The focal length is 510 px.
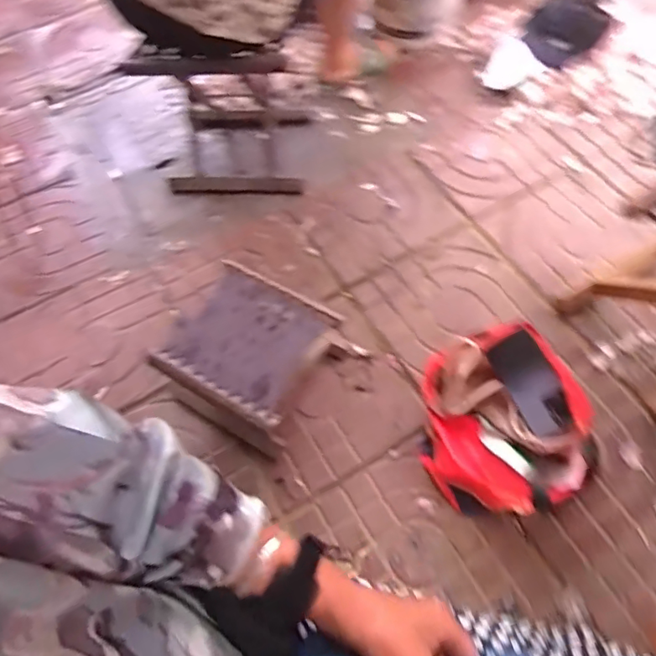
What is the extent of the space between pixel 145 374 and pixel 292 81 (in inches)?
33.53

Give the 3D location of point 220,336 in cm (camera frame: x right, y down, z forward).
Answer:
(-17.6, 1.4, 83.3)

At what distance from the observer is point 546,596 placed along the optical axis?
0.76 meters

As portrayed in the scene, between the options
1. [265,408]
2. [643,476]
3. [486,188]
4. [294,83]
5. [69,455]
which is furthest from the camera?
[294,83]

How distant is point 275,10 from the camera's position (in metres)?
0.86

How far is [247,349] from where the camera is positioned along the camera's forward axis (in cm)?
82.5

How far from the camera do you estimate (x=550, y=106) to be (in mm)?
1228

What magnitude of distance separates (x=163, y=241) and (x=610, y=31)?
1.14m

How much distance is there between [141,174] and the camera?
4.061ft

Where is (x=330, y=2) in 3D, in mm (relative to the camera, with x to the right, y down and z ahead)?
(6, -887, 1389)

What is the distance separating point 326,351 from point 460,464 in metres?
0.32

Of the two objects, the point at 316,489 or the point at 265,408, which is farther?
the point at 316,489

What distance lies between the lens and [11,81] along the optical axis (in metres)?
1.40

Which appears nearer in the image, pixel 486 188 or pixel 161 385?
pixel 161 385

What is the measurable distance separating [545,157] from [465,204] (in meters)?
0.24

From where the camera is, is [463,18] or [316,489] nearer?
[316,489]

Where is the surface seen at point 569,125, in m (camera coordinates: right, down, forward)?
(0.577, -0.485, 1.218)

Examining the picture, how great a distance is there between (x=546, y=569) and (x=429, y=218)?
2.298 ft

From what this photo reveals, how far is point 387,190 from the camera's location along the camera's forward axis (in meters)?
1.15

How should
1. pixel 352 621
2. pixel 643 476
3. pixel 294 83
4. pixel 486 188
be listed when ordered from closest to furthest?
pixel 352 621
pixel 643 476
pixel 486 188
pixel 294 83

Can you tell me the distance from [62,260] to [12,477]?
1.02 meters

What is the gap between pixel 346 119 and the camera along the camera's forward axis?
4.170 ft

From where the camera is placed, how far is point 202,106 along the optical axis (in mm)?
1287
